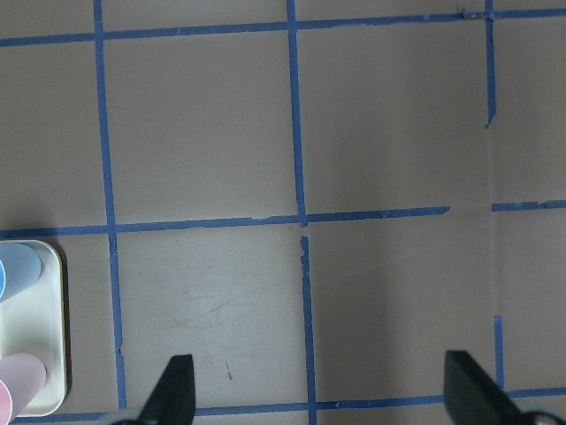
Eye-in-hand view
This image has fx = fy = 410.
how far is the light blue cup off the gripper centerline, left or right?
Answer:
Left: 31.7 centimetres
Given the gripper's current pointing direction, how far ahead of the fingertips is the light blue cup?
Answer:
30.3 centimetres
